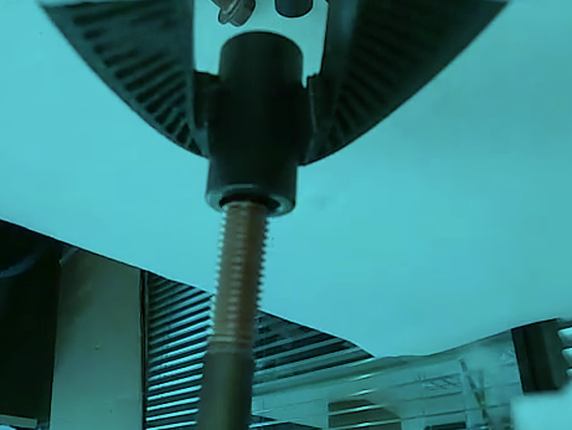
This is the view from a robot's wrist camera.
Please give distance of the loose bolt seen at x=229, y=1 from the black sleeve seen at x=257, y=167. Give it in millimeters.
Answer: Approximately 190 mm.
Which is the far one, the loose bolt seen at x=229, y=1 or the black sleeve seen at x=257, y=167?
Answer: The loose bolt sits farther back.
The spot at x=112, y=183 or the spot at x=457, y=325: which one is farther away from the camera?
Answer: The spot at x=457, y=325 lies farther out.
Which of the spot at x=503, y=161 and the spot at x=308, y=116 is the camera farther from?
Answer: the spot at x=503, y=161
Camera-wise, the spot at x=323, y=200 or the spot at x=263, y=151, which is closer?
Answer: Pretty sure it's the spot at x=263, y=151.
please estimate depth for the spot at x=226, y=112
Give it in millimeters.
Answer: Its depth is about 125 mm.
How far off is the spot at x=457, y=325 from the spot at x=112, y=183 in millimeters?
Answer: My estimate is 512 mm.
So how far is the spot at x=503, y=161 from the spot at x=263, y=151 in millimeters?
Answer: 356 mm or so.
